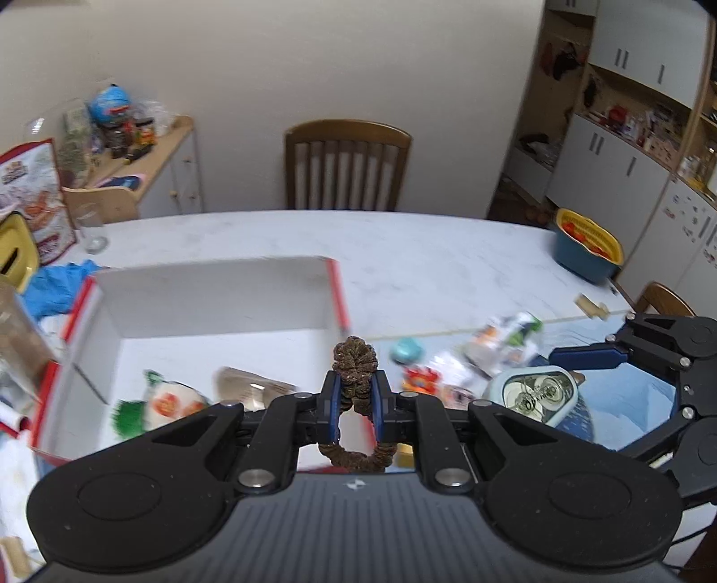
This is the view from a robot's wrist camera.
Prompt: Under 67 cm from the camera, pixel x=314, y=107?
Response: no

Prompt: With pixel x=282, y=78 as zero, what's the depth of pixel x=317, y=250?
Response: roughly -40.4 cm

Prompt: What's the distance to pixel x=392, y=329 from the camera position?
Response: roughly 43.2 cm

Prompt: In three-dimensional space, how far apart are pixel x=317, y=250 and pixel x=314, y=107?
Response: roughly 78.3 cm

